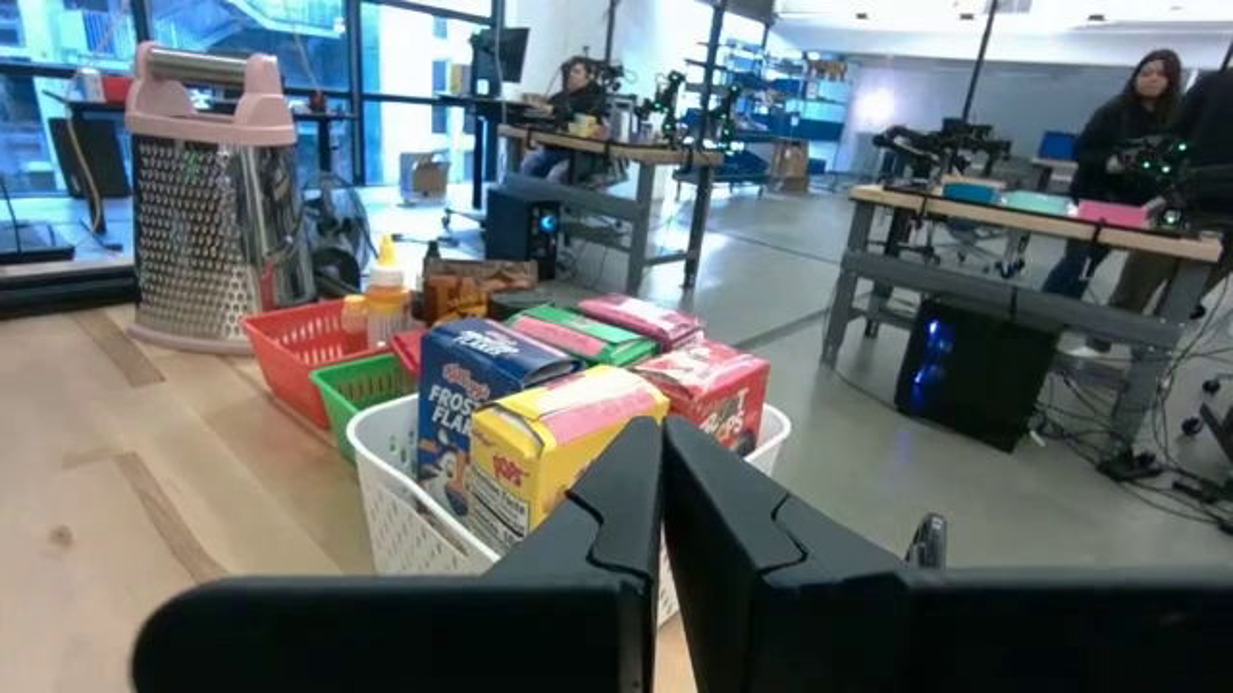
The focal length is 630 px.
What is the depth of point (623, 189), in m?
2.762
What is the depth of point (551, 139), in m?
2.534
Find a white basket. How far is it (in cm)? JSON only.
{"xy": [426, 545], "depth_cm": 25.3}
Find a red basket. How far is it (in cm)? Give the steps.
Position in the image: (297, 330)
Edges: (272, 389), (340, 301)
Size in pixels = sqrt((340 - 272)^2 + (389 - 301)^2) = 111 px
True size ≈ 8.9 cm
Distance from the camera = focal length * true size / size in pixels = 630 * 8.9 / 111 = 50.5 cm
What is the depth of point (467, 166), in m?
3.825
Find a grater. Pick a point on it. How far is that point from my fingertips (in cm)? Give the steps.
Where the fingertips would meet: pixel (676, 454), depth ≈ 10.9 cm
Grater: pixel (224, 262), depth ≈ 53.1 cm
Ahead = object depth - fingertip depth = 53.1 - 10.9 = 42.2 cm
Right of the fingertips ≈ -34.6 cm
Down from the fingertips ≈ -9.2 cm
Straight-line distance = sqrt(ahead^2 + right^2 + down^2) = sqrt(42.2^2 + (-34.6)^2 + (-9.2)^2) = 55.3 cm
